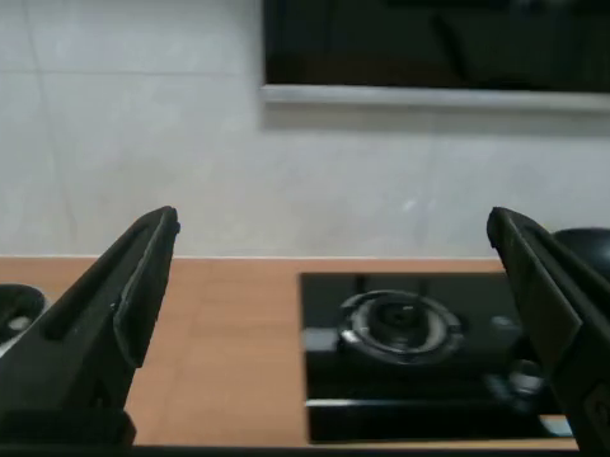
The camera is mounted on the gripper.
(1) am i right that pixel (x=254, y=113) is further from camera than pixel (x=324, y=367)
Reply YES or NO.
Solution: YES
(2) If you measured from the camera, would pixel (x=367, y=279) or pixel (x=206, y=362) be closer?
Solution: From the camera's viewpoint, the closer of pixel (x=367, y=279) and pixel (x=206, y=362) is pixel (x=206, y=362).
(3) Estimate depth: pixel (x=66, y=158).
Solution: Pixel (x=66, y=158) has a depth from the camera of 85.9 cm.
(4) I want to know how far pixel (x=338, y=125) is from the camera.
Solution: Judging by eye, pixel (x=338, y=125) is 85.5 cm from the camera.
